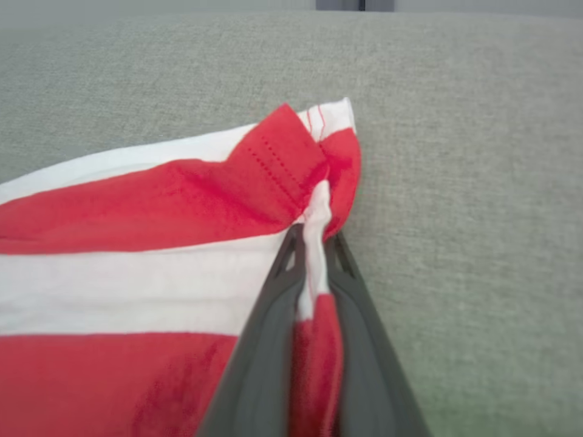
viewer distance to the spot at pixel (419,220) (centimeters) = 10.2
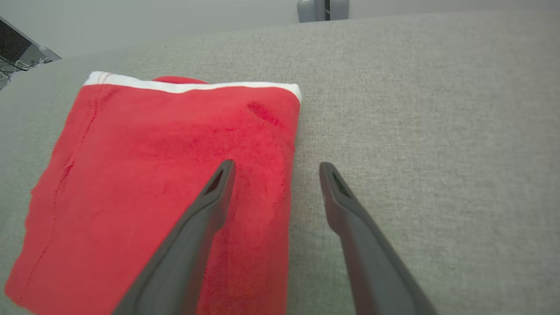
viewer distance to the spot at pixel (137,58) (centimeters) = 28.2
